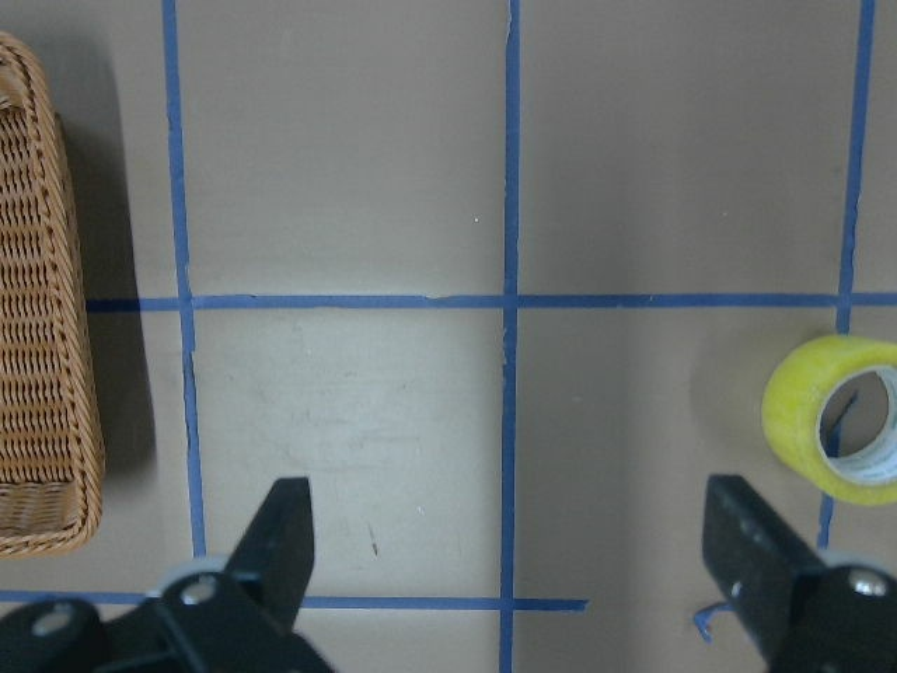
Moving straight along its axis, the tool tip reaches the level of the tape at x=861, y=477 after 27.6cm.
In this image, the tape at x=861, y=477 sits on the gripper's right.
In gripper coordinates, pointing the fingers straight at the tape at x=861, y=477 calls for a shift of 25.7cm to the right and 11.7cm down.
